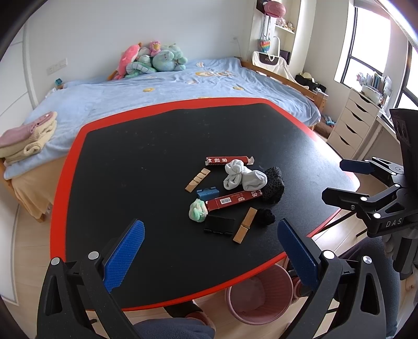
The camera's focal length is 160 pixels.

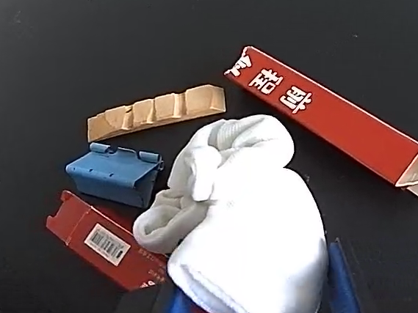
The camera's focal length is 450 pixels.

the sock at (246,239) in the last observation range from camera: 10.1 cm.
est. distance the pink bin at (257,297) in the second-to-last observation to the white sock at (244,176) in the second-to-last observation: 54.1 cm.
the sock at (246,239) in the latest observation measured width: 5.3 cm.
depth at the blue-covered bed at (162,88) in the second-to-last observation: 77.9 cm.
